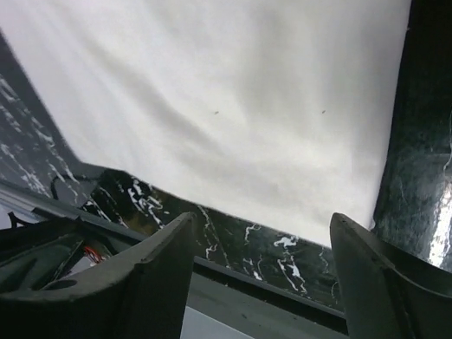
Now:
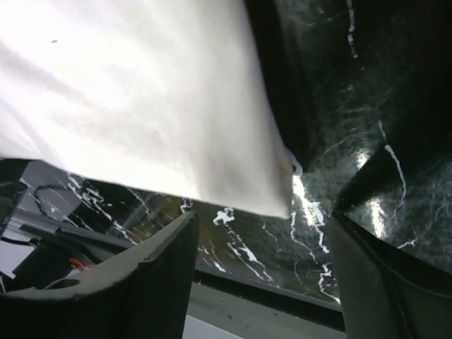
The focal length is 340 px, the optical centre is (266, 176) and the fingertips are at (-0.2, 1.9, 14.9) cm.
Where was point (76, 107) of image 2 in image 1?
[207, 154]
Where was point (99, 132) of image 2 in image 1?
[220, 174]
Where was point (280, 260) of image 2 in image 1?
[322, 279]
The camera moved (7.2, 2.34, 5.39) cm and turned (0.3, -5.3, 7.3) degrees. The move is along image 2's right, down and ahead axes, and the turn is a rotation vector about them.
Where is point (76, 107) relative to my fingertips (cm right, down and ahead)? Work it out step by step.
In image 1: (207, 154)
Lens distortion: small
Without the rotation = (207, 154) rotated by (-0.3, 5.3, -7.3) degrees = (237, 162)
Parallax in x = 237 - 76 = 161 px
Pixels from centre = 237 - 266 = -29 px
Depth = (focal length · move right - pixels from centre · move ahead) / parallax = (340 · 7.2 - (-29) · 5.39) / 161 = (2448 - (-156.31)) / 161 = 2604.31 / 161 = 16.2 cm
Right of the camera = (x - centre x) · depth / focal length = (76 - 266) · 16.2 / 340 = -9.1 cm
Down from the camera = (y - centre y) · depth / focal length = (107 - 176) · 16.2 / 340 = -3.3 cm
Offset = (right, down, depth) - fingertips = (-9.1, -3.3, 16.2) - (-0.2, 1.9, 14.9) = (-8.9, -5.2, 1.3) cm
Is that point where the fingertips would close? no
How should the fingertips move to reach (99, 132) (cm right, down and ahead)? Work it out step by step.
In image 1: (220, 174)
Lens distortion: small
Without the rotation = (220, 174) rotated by (-0.3, 5.3, -7.3) degrees = (252, 180)
Parallax in x = 252 - 99 = 153 px
Pixels from centre = 252 - 266 = -14 px
Depth = (focal length · move right - pixels from centre · move ahead) / parallax = (340 · 7.2 - (-14) · 5.39) / 153 = (2448 - (-75.46)) / 153 = 2523.46 / 153 = 16.5 cm
Right of the camera = (x - centre x) · depth / focal length = (99 - 266) · 16.5 / 340 = -8.1 cm
Down from the camera = (y - centre y) · depth / focal length = (132 - 176) · 16.5 / 340 = -2.1 cm
Offset = (right, down, depth) - fingertips = (-8.1, -2.1, 16.5) - (-0.2, 1.9, 14.9) = (-7.9, -4.0, 1.6) cm
Is that point where the fingertips would close? no
